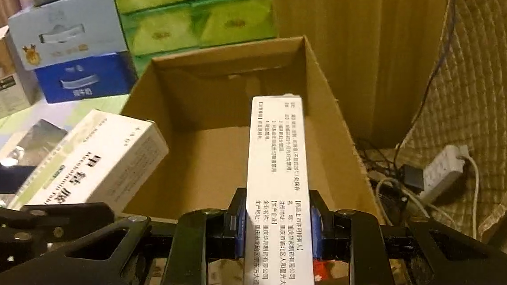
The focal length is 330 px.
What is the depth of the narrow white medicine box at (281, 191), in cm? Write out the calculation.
True span ≈ 2.3 cm
Edges: (246, 191), (309, 191)
Span in the image = 309 - 246 = 63 px
Depth = focal length * true span / span in the image = 330 * 2.3 / 63 = 12.0 cm
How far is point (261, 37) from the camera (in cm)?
53.0
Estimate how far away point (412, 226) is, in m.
0.082
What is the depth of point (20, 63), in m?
0.579
